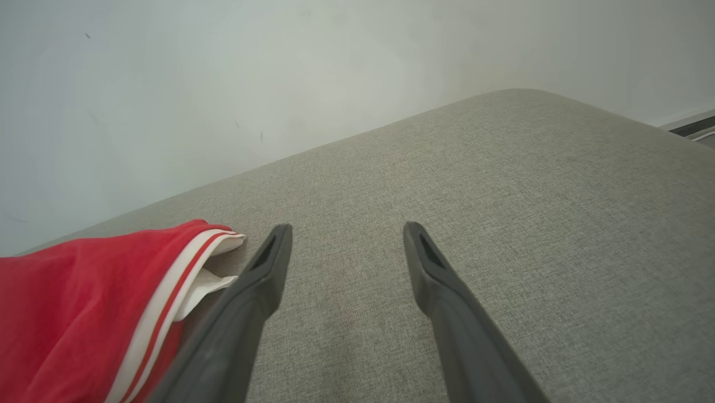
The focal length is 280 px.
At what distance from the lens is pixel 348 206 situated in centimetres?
24.5

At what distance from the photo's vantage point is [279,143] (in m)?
0.536

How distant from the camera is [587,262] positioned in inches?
6.09

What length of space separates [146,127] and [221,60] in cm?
18.5

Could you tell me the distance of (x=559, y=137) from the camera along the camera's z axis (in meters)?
0.260

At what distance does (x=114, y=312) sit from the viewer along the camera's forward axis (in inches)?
5.62

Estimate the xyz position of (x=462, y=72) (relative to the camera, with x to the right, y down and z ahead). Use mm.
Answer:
(193, -236, 511)

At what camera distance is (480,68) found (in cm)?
51.2

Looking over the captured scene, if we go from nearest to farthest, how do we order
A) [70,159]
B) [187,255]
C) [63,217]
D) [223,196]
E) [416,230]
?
1. [416,230]
2. [187,255]
3. [223,196]
4. [70,159]
5. [63,217]

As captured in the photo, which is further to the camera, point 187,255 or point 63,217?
point 63,217

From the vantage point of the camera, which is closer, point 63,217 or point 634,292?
point 634,292

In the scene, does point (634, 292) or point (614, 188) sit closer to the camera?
point (634, 292)

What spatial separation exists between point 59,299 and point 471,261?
242mm

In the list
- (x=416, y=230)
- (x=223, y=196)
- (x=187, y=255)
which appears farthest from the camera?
(x=223, y=196)

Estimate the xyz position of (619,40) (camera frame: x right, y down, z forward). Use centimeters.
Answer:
(49.9, -30.6, 50.9)

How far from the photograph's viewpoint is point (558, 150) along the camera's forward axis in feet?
0.798

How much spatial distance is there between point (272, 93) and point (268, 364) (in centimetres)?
44.6

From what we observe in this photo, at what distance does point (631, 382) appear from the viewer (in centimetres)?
11.0

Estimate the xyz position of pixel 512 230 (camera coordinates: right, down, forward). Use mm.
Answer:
(103, 19, 185)

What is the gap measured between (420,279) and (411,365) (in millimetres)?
78

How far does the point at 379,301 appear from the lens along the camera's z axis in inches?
6.65

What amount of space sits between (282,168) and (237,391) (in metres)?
0.321

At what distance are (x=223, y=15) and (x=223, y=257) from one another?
39.2cm
